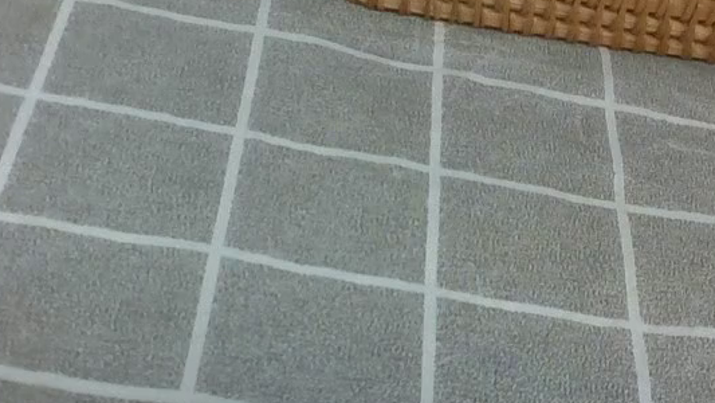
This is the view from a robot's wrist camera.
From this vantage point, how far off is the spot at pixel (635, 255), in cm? 28.9 cm
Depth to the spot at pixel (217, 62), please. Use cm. 30.8 cm
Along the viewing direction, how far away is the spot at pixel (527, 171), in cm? 30.2 cm
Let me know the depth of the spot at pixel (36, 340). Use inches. 9.4 in
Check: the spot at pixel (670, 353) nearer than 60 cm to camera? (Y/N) Y
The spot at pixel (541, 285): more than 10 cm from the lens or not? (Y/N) Y
